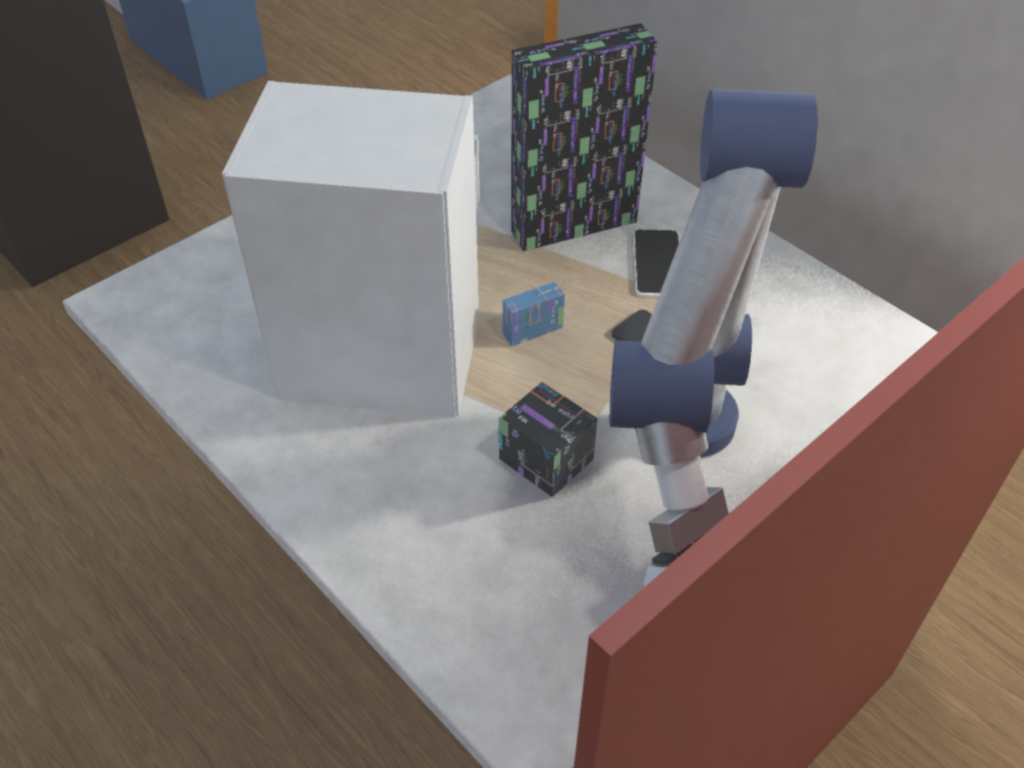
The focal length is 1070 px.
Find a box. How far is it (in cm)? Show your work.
Location: (579, 133)
Opposite edges: (511, 137), (646, 137)
Size in the image = 646 - 511 = 135 px
Actual size ≈ 20.0 cm
Distance = focal length · actual size / size in the image = 1070 · 20.0 / 135 = 158.5 cm
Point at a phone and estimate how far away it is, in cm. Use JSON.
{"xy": [653, 259], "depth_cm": 158.7}
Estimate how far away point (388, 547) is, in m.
1.26
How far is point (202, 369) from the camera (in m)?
1.45
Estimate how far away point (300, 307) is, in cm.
127.6
